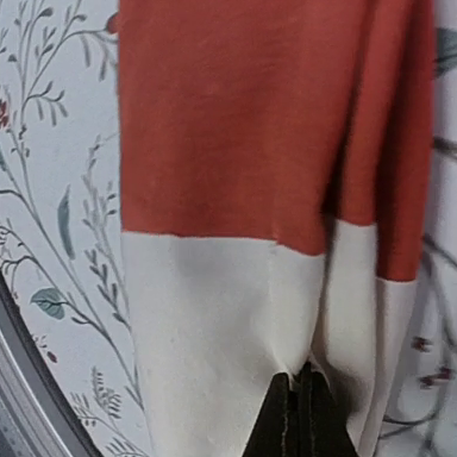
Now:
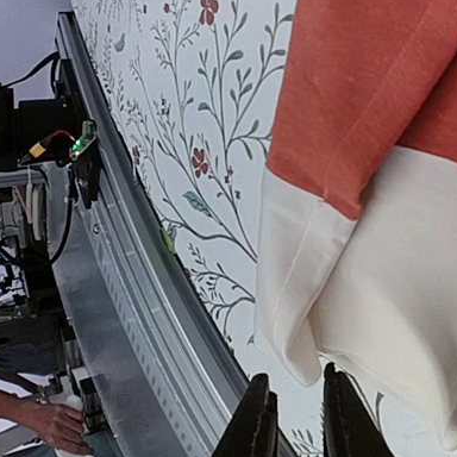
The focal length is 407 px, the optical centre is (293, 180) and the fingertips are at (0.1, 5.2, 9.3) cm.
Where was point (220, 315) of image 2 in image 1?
[9, 272]
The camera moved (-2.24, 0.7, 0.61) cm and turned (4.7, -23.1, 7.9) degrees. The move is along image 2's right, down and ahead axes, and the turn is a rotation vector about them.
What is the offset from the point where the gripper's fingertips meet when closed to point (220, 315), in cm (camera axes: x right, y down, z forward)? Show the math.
Same point in image 1: (9, 272)
Lens distortion: too large to triangulate
Estimated depth ≈ 20.4 cm
Right of the camera ≈ -3.8 cm
Down from the camera ≈ 7.1 cm
Offset = (right, down, depth) - fingertips = (-3.8, 7.1, 20.4) - (0.1, 5.2, 9.3) = (-3.9, 1.9, 11.1) cm
If I closed now, would that point be between the fingertips? no
